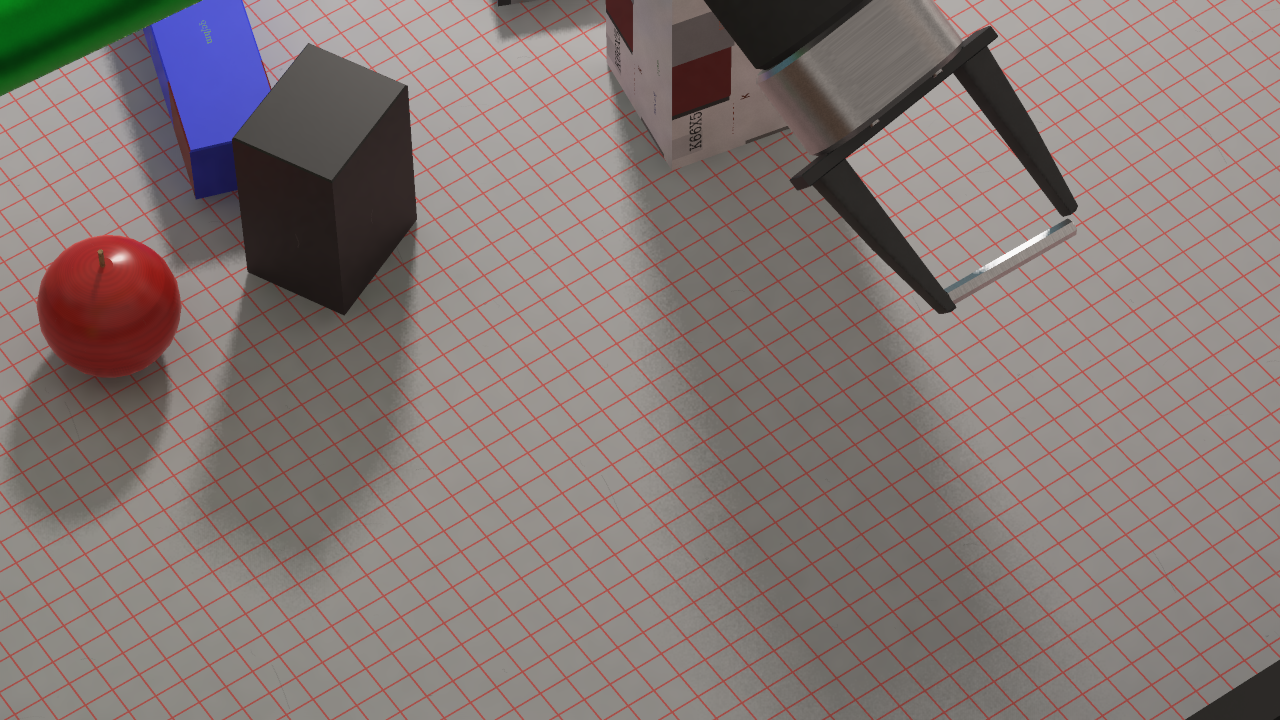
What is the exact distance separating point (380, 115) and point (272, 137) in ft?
0.165

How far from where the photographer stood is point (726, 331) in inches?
82.52

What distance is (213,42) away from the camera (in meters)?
2.156

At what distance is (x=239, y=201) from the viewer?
6.808ft

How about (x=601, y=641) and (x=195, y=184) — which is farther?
(x=195, y=184)

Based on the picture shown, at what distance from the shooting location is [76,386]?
6.818 feet

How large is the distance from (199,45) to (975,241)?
15.06 inches

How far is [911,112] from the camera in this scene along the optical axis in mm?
2176

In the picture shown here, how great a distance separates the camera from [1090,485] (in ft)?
6.700

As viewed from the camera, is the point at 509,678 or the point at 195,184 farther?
the point at 195,184

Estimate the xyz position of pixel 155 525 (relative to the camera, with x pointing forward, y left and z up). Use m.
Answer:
(2.031, 0.219, -0.075)

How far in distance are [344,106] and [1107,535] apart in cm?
39.7

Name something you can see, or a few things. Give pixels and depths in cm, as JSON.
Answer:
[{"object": "box", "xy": [325, 178], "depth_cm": 202.4}]

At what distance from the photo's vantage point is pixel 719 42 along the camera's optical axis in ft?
6.871

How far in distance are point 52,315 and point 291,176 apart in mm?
126

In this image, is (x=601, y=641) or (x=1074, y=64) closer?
(x=601, y=641)

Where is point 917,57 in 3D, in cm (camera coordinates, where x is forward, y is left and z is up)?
(182.3, -11.2, 12.3)

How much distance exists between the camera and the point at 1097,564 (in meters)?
2.016
